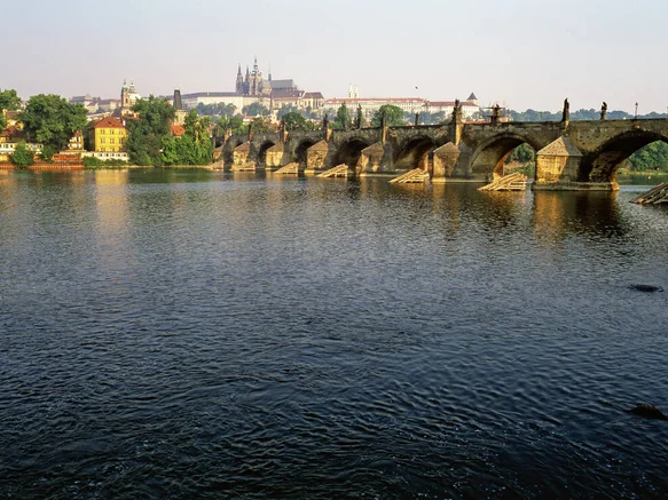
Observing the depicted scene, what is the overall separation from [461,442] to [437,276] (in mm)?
15747

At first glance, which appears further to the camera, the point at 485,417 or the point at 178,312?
the point at 178,312

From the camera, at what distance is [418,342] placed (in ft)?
68.2

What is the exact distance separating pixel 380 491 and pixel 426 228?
33.3 metres

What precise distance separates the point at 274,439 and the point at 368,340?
7.08 m

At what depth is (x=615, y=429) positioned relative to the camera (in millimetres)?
15158

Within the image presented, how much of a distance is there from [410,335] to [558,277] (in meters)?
11.3

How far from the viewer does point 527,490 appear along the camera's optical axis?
1279 cm

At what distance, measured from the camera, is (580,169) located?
70852 mm

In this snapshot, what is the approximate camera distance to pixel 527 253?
35553 mm

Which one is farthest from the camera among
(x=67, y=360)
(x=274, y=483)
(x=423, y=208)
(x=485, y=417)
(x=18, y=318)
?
(x=423, y=208)

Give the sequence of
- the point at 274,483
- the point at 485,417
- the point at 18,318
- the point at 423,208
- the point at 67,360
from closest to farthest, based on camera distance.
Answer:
1. the point at 274,483
2. the point at 485,417
3. the point at 67,360
4. the point at 18,318
5. the point at 423,208

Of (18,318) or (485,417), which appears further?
(18,318)

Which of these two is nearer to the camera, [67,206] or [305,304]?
[305,304]

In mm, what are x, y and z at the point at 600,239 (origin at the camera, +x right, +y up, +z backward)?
(16261, 626, -39923)

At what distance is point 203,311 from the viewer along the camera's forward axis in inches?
941

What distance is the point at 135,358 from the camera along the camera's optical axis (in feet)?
62.7

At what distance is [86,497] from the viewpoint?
12379 millimetres

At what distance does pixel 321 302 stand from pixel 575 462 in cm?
1313

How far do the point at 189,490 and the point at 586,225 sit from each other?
129ft

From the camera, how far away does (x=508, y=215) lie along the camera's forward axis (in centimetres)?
5183

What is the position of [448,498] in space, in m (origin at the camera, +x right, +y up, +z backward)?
(2.18, -4.74, -12.49)

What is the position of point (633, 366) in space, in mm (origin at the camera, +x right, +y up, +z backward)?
(8623, -3371, -18899)
